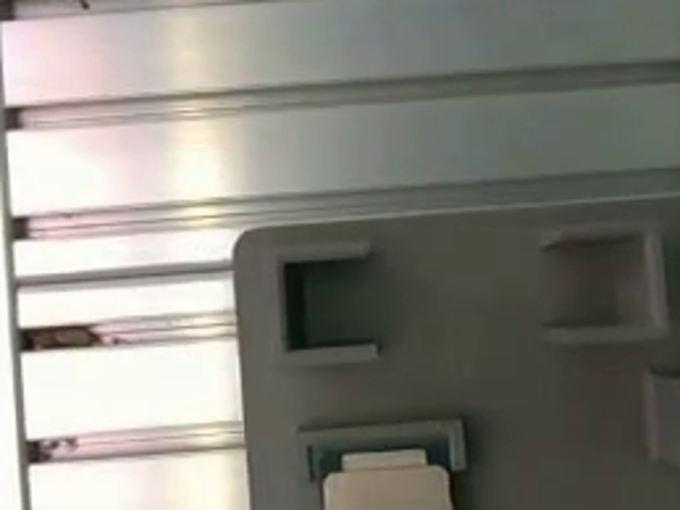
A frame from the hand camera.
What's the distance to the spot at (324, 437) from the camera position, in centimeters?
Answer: That's 35.2 cm.
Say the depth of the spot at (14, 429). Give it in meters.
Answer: The spot at (14, 429) sits about 0.371 m away.
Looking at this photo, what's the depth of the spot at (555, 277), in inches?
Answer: Around 14.4 in.
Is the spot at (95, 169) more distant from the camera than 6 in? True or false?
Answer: true
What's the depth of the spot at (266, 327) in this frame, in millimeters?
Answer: I'd say 364 mm.
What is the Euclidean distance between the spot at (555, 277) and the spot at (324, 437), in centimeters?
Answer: About 9.8 cm.
